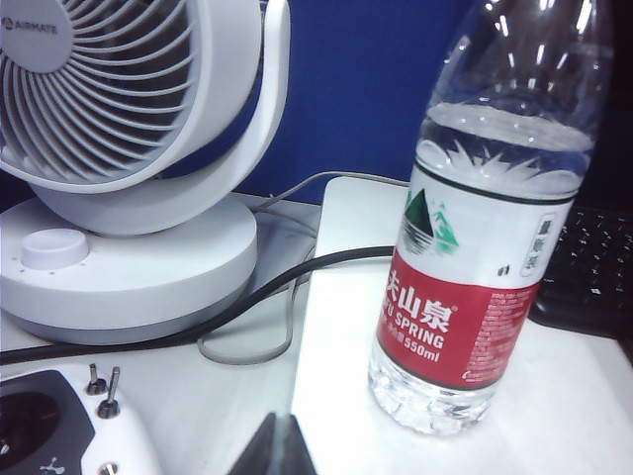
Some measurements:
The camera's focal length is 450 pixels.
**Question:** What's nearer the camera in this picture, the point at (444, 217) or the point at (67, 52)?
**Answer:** point at (444, 217)

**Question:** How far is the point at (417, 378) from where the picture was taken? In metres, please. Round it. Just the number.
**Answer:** 0.20

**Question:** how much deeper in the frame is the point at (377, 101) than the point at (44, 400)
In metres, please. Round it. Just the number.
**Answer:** 0.31

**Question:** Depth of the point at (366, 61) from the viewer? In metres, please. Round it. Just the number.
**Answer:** 0.49

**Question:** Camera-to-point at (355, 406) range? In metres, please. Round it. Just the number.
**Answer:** 0.23

